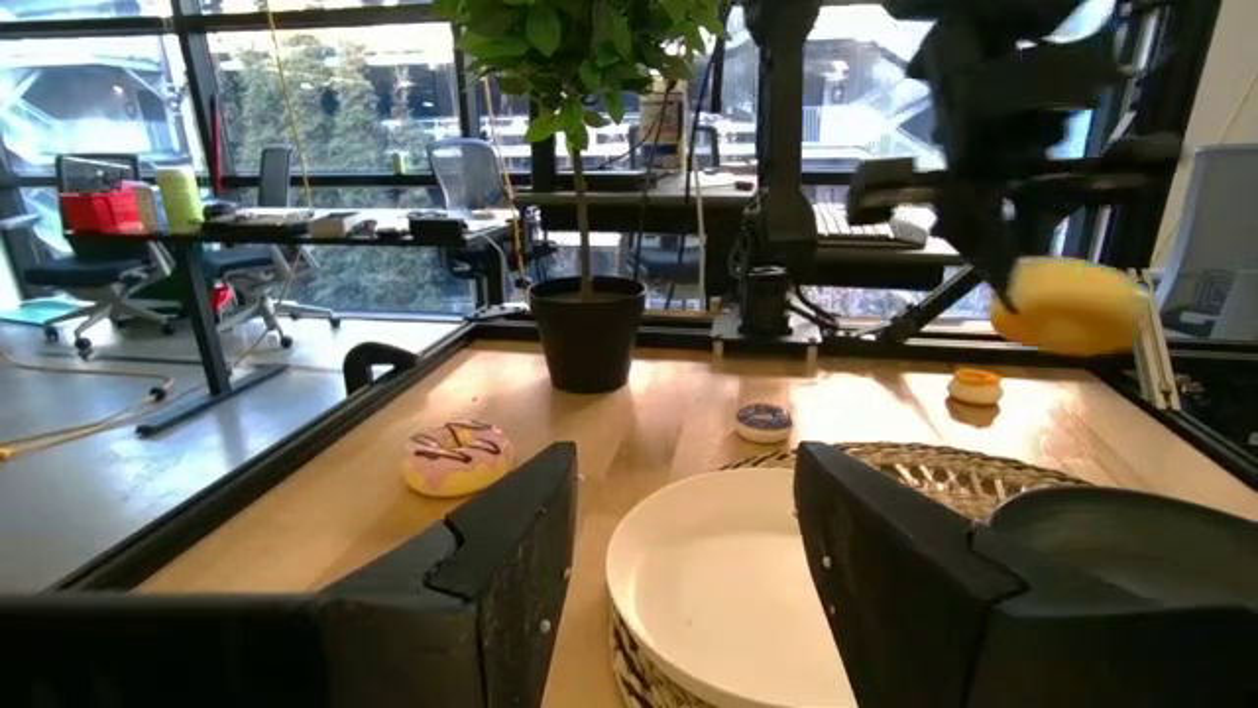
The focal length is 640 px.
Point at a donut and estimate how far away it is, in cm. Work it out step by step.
Pixel: (1072, 311)
Edge pixels: (1056, 352), (1080, 261)
Size in pixels = sqrt((1080 - 1056)^2 + (352 - 261)^2) = 94 px
Actual size: about 5.2 cm
Distance from the camera = focal length * actual size / size in pixels = 640 * 5.2 / 94 = 35.4 cm
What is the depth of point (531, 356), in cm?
70.6
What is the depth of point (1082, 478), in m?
0.442
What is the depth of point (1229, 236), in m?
1.808
